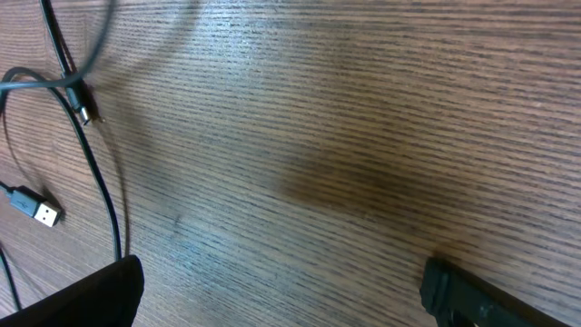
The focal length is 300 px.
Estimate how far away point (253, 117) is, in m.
0.116
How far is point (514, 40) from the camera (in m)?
0.078
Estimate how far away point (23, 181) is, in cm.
20.1
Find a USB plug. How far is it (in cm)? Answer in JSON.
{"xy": [27, 200], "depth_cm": 18.3}
